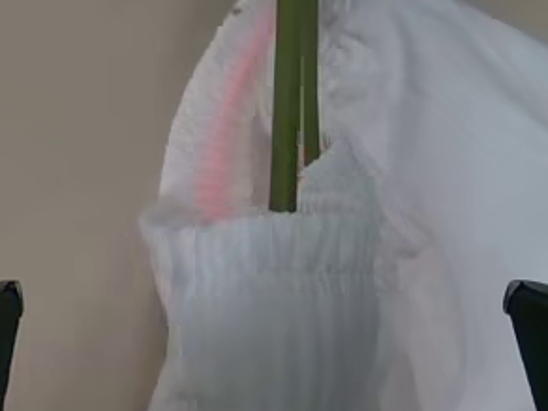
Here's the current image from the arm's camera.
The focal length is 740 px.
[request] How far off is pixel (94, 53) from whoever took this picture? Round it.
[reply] 12 in
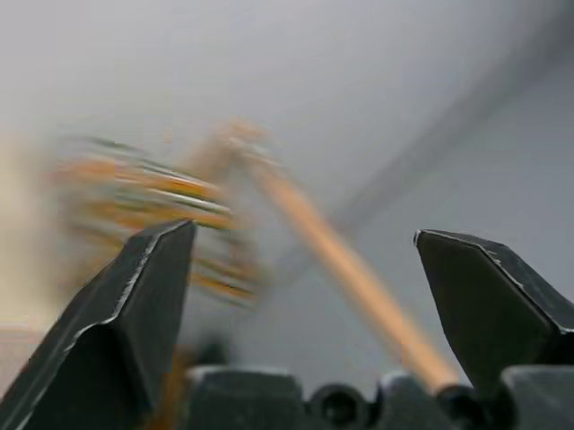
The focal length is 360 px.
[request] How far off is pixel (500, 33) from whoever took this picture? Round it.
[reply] 32 in
